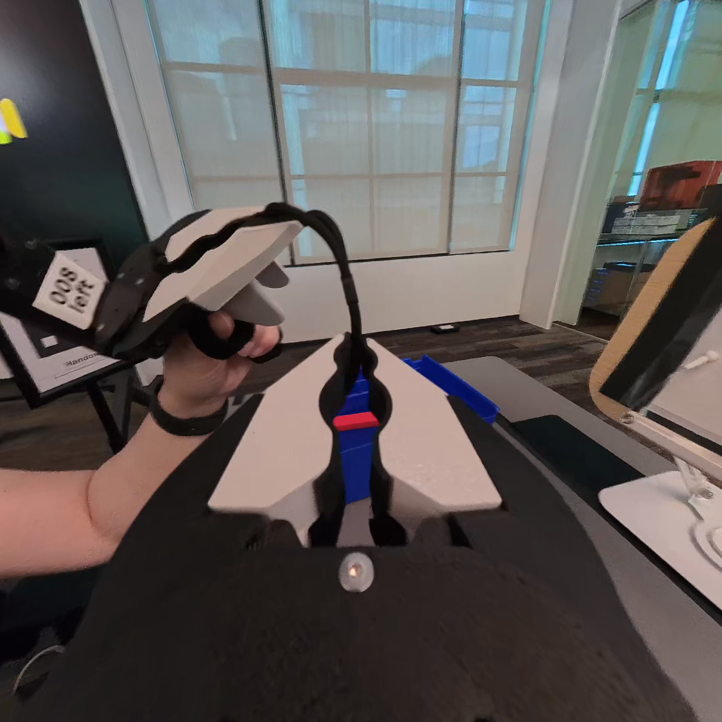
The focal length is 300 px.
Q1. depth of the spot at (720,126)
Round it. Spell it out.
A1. Eleven feet.

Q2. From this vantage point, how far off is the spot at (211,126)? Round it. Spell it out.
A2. Seven feet.

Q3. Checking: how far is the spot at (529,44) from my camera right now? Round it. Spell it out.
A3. Eight feet.

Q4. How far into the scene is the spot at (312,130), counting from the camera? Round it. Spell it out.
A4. Eight feet.

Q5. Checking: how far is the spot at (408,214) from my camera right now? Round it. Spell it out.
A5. Nine feet.

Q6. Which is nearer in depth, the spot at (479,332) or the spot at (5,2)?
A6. The spot at (5,2).

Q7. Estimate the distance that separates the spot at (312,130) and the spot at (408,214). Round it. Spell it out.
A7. Three feet.

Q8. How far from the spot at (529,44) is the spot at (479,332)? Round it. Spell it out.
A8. Eight feet.

